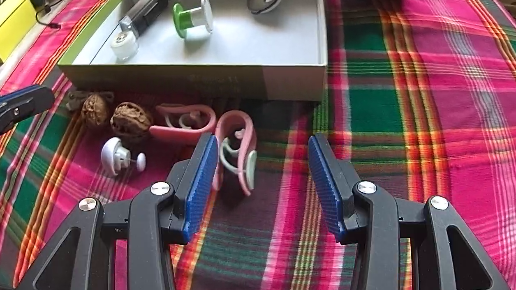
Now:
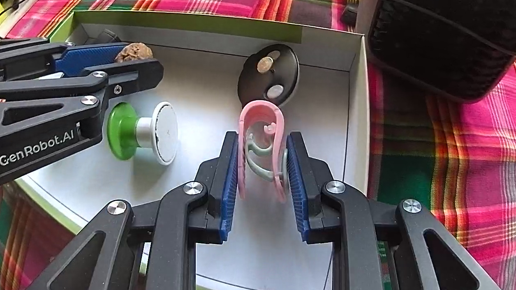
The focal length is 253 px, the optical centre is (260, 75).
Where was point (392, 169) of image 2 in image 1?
[351, 30]
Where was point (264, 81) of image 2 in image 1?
out of view
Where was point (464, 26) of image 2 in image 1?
out of view
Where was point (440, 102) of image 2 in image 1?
[384, 1]
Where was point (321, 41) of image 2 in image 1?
out of view
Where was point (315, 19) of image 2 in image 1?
out of view
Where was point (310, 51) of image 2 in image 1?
out of view
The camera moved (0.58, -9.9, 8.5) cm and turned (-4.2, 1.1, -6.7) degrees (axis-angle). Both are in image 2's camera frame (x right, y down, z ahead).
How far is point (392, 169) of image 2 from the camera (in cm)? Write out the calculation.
In image 1: (351, 30)
Lens distortion: too large to triangulate
Estimated depth ≈ 12.4 cm
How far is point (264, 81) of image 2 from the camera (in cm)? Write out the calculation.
In image 1: out of view, so can't triangulate
Estimated depth ≈ 13.8 cm
